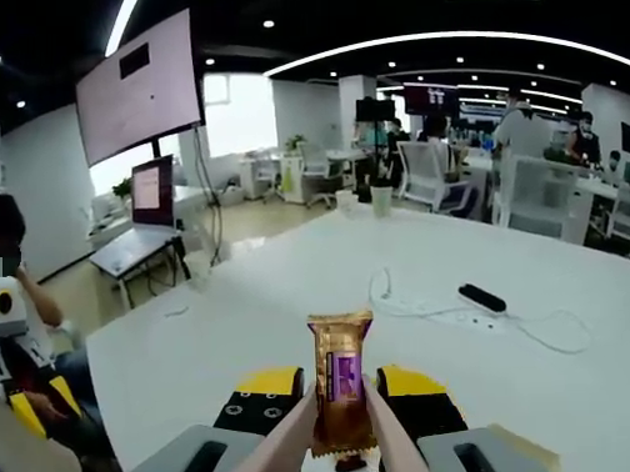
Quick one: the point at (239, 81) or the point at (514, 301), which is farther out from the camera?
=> point at (239, 81)
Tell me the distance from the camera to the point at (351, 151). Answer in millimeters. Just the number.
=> 3989
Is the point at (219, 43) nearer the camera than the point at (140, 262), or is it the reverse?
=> point at (140, 262)
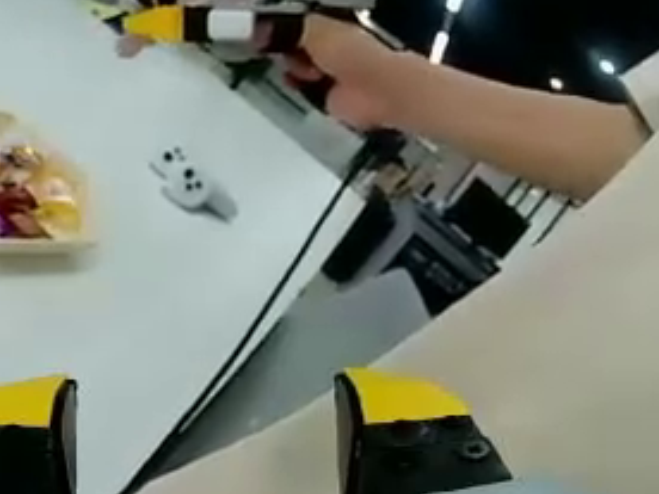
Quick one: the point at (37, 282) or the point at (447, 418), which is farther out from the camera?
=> point at (37, 282)
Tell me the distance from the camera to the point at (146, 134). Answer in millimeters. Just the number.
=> 805
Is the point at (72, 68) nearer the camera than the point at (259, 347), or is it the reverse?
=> point at (259, 347)
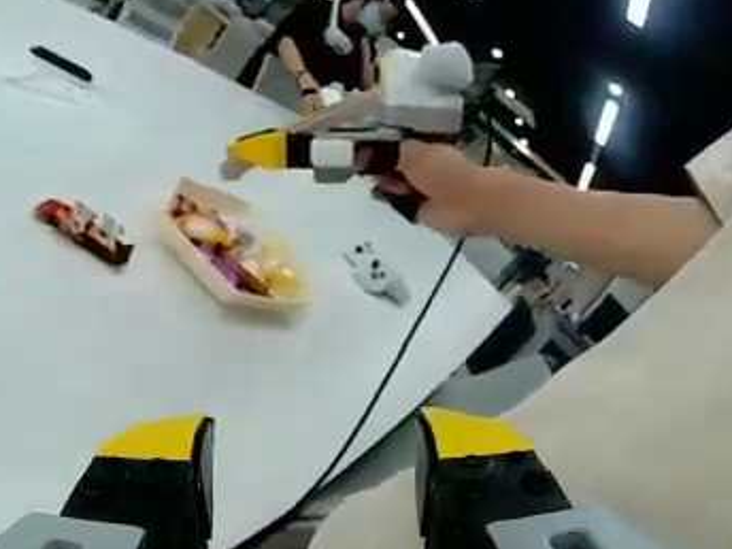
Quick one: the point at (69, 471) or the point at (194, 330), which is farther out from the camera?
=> point at (194, 330)
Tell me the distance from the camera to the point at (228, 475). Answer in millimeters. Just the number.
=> 299
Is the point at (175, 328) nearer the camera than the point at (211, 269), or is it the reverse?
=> point at (175, 328)
